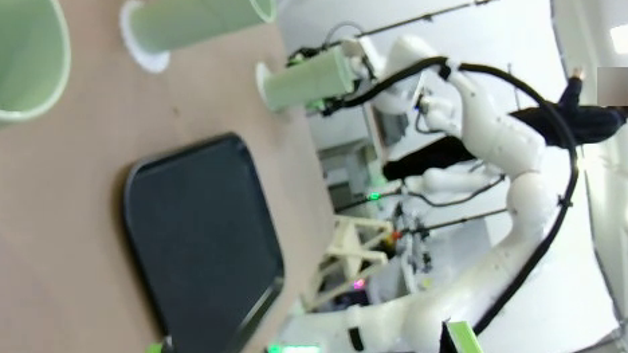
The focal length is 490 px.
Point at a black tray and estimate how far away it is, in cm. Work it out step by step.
Position in the image: (203, 244)
Opposite edges: (174, 151), (239, 352)
Apparent span = √((239 - 174)² + (352 - 151)²) = 211 px
Physical span ≈ 26.4 cm
Depth = focal length × physical span / apparent span = 490 × 26.4 / 211 = 61.3 cm
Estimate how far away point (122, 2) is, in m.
0.559
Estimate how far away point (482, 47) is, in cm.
261.8
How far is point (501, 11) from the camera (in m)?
2.528
